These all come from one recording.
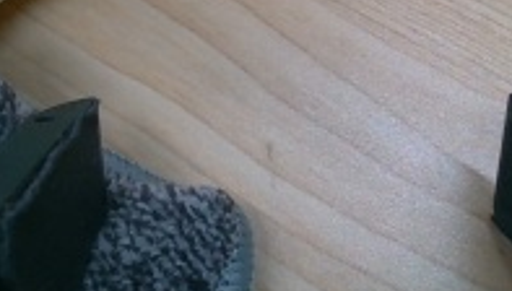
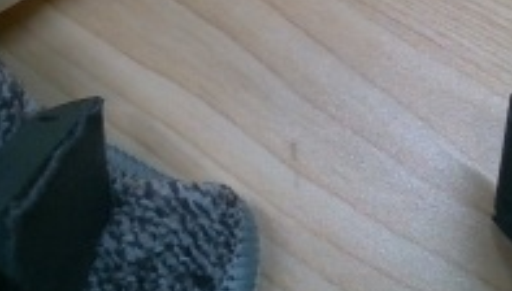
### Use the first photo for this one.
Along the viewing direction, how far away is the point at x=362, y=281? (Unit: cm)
10 cm.

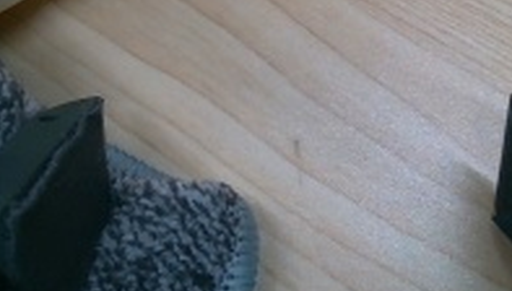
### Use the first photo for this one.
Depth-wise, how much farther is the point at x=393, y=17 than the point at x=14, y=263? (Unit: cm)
It's 6 cm farther away.

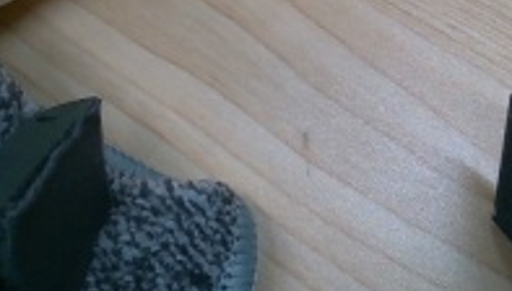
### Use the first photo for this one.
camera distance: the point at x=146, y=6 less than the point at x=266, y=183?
No.

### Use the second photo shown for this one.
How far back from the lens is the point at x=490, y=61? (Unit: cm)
About 12 cm from the camera.

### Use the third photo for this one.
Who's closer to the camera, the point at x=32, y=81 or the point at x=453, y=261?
The point at x=453, y=261 is closer.

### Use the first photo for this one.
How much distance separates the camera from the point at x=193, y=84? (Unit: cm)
The camera is 12 cm from the point at x=193, y=84.

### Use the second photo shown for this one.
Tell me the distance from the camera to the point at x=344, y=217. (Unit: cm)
The depth is 11 cm.

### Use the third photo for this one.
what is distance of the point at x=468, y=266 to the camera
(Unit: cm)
Roughly 10 cm.

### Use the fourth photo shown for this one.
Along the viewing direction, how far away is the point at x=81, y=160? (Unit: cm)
Looks like 8 cm.

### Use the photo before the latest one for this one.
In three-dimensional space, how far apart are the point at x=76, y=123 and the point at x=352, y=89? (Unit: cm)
It comes to 6 cm.

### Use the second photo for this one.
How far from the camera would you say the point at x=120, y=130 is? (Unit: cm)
12 cm, roughly.

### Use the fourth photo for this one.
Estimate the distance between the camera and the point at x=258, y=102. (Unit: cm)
Maybe 12 cm.

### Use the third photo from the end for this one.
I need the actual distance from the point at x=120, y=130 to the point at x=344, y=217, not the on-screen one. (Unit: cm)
approx 5 cm

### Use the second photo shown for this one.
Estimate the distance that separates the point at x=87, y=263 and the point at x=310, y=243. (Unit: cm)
4 cm or so.

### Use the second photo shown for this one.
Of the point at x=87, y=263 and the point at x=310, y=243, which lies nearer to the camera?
The nearer one is the point at x=87, y=263.

